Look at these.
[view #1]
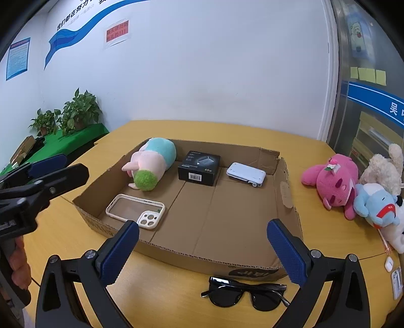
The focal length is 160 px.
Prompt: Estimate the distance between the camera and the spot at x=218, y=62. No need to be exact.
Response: 67 centimeters.

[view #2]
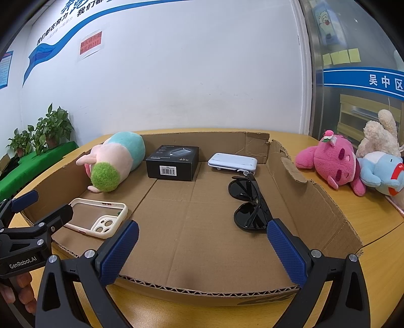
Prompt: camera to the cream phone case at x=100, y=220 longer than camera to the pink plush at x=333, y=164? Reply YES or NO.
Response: NO.

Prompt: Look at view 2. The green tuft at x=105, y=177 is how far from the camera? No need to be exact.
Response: 24 centimeters.

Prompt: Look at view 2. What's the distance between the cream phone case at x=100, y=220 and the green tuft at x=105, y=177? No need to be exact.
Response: 8 centimeters.

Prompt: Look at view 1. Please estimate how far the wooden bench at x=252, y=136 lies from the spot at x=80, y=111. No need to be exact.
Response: 123 centimeters.

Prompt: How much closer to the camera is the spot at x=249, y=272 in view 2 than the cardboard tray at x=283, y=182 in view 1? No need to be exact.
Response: 18 centimeters.

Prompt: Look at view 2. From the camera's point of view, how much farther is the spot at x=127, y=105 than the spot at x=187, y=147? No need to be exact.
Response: 42 centimeters.

